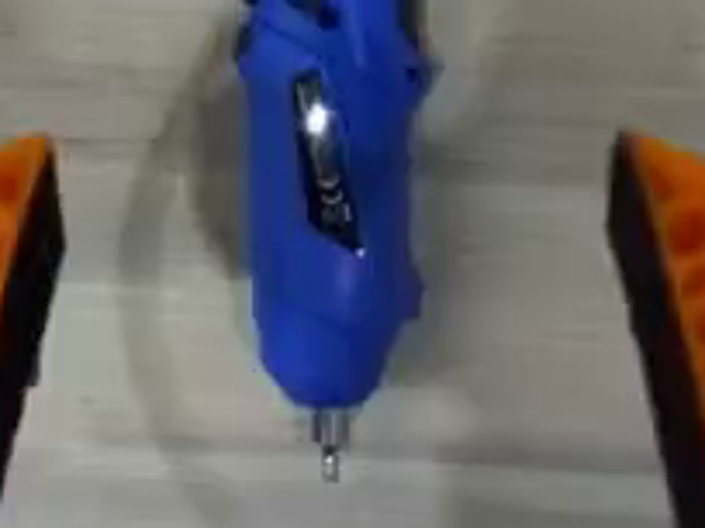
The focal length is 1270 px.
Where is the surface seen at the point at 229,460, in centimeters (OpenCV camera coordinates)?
(-3.9, 6.1, 40.4)

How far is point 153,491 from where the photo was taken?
406 mm

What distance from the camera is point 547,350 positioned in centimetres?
39.9

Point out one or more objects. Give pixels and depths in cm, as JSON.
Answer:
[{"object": "screwdriver", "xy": [330, 160], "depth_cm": 34.3}]

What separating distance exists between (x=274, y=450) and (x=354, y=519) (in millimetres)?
33

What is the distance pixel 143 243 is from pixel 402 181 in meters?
0.088

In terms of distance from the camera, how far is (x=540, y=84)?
1.258 ft

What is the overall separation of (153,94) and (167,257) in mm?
51

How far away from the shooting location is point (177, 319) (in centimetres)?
39.6

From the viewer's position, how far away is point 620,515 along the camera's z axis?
0.408 m

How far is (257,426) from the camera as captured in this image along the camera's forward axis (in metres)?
0.402

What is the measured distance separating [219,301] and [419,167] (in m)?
0.075

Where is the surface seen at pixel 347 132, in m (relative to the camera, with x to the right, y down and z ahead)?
(-0.002, -0.036, 0.344)

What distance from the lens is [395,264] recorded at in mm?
354

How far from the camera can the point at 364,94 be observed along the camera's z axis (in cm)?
34.4
